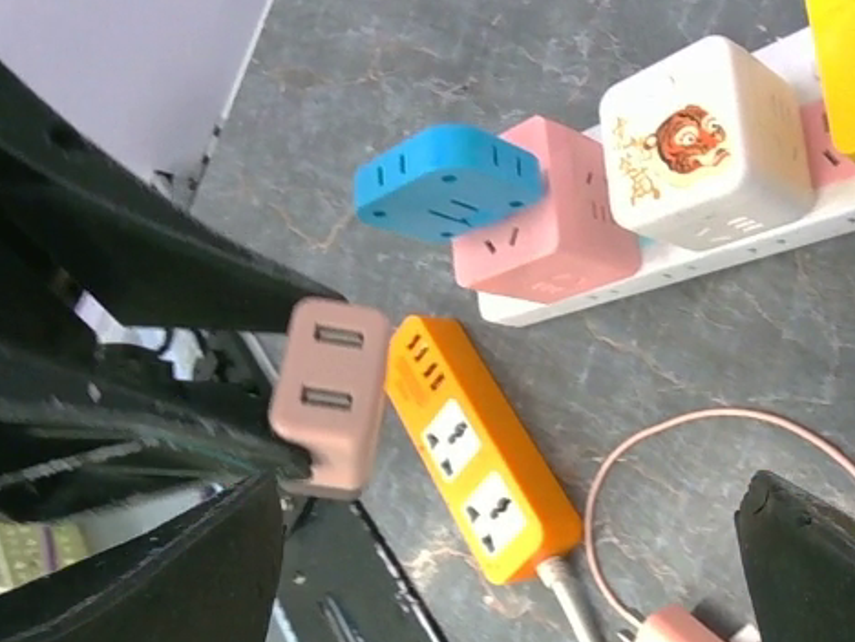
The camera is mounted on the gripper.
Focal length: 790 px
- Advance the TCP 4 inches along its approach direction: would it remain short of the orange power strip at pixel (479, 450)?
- Yes
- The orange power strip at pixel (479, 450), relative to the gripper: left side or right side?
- Left
